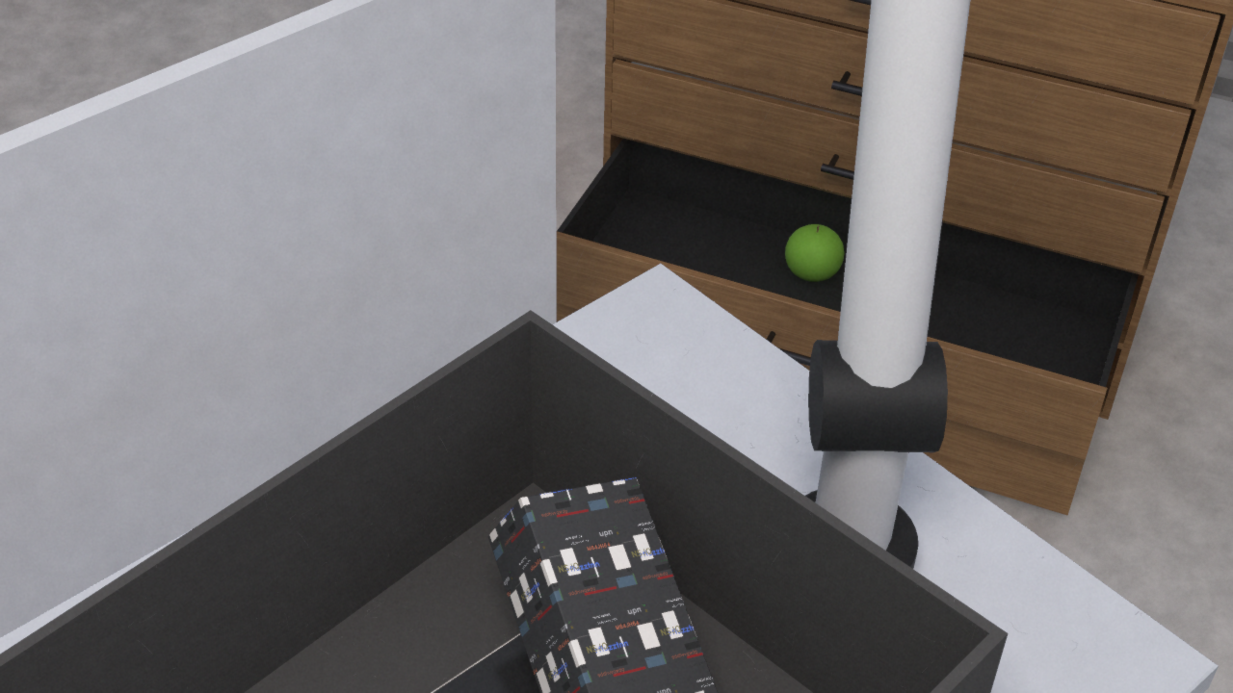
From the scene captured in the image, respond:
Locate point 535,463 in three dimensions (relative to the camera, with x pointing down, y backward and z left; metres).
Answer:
(0.088, -1.261, 0.061)

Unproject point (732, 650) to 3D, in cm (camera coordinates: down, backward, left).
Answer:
(21.2, -116.7, -8.1)

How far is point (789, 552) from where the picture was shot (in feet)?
3.541

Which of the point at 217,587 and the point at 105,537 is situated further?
the point at 105,537

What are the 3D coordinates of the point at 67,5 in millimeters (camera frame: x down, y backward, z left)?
(-613, -3001, 985)

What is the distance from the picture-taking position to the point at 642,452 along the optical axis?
1.146 m

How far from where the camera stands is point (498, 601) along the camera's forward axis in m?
1.194

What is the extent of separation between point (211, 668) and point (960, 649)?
0.480 metres

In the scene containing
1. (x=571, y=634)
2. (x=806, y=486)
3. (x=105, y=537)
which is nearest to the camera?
(x=571, y=634)

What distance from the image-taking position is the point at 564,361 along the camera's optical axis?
3.806 feet

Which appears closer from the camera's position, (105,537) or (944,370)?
(944,370)

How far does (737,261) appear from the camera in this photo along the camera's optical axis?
2.297 metres

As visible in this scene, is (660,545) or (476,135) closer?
(660,545)

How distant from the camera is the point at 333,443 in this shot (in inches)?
42.29

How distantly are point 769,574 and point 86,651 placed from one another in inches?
17.04

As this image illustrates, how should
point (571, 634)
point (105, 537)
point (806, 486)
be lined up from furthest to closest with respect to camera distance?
point (105, 537)
point (806, 486)
point (571, 634)

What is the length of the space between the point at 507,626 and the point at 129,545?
0.431 m

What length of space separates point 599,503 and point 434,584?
0.171 meters

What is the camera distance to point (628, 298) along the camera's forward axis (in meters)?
1.442

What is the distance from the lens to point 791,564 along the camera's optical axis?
3.557 ft

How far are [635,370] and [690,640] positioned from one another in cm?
34.6

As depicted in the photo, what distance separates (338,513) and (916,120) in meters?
0.453

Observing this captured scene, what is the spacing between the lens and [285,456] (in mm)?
1517
